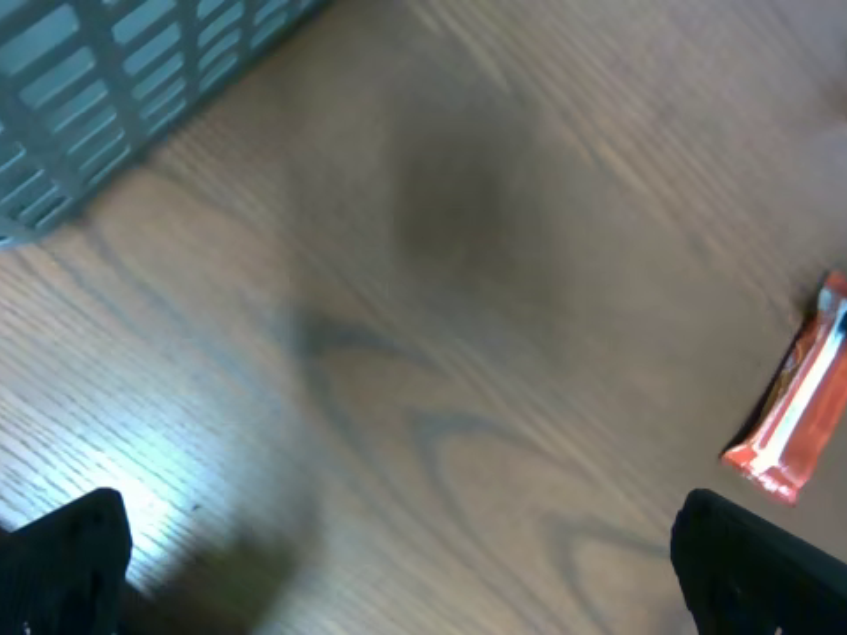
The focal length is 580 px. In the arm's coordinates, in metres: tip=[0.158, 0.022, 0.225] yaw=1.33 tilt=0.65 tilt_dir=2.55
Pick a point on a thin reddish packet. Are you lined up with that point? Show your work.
Thin reddish packet: at (775, 455)
Where the gripper would land if it went straight down: (288, 435)
Offset right in the image ≈ 0.319 m
Offset up in the image ≈ -0.013 m
Image right, in the arm's axes = (cos(yaw), sin(yaw)) = (cos(1.33), sin(1.33)) = (0.238, 0.971)
Image up, in the arm's axes = (-sin(yaw), cos(yaw)) = (-0.971, 0.238)
Move = offset right * image right + offset up * image up = 0.319 * (0.238, 0.971) + (-0.013) * (-0.971, 0.238) = (0.089, 0.307) m
Goal = tip + move = (0.158, 0.022) + (0.089, 0.307) = (0.247, 0.329) m
Distance to move = sqrt(0.089^2 + 0.307^2) = 0.320 m
Lined up (within 0.02 m)? 0.320 >= 0.02, so no
